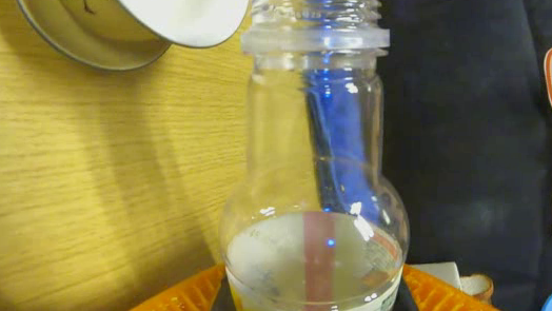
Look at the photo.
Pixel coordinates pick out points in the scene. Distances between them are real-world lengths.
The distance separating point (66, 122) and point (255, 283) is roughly 105 mm.
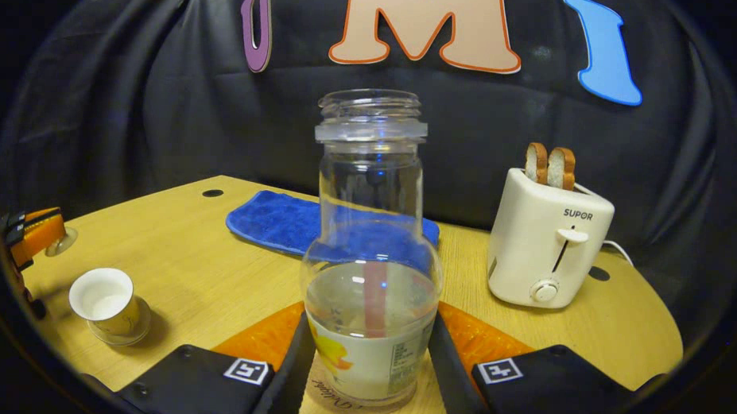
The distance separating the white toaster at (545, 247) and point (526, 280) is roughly 53 mm.
